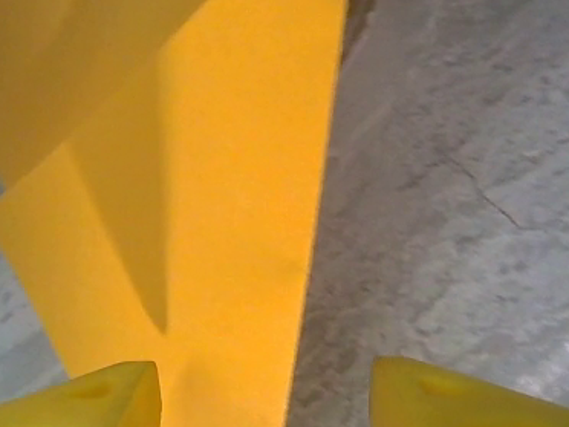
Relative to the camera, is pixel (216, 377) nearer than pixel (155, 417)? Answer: no
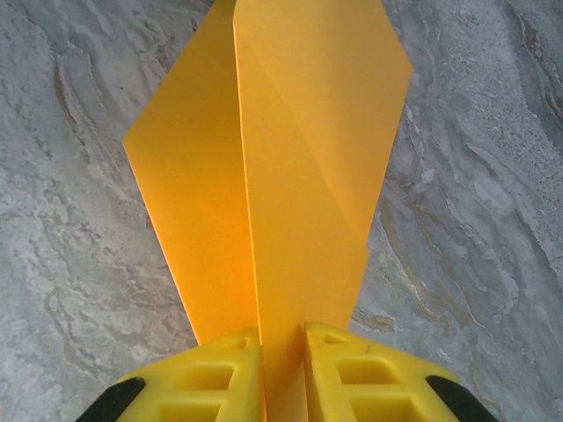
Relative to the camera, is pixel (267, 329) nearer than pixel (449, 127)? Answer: yes
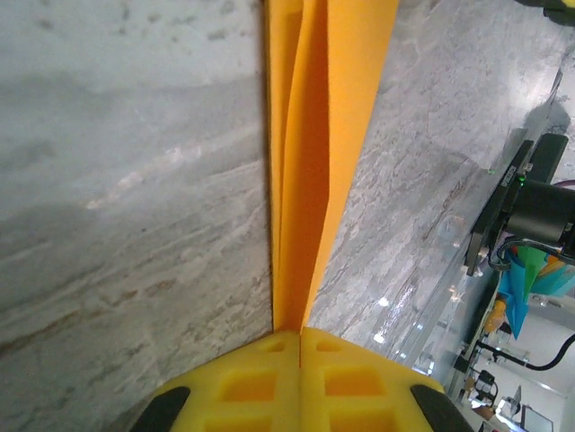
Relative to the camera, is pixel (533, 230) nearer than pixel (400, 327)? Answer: no
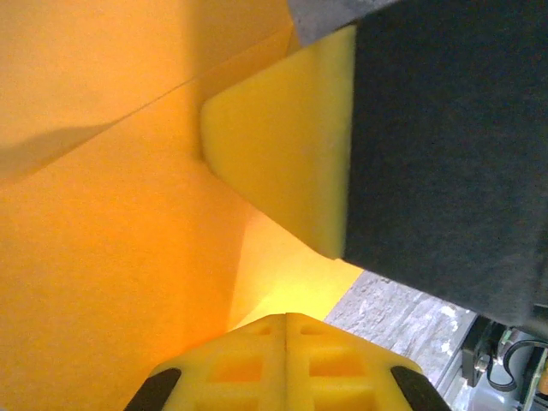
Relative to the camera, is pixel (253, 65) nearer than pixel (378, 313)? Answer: yes
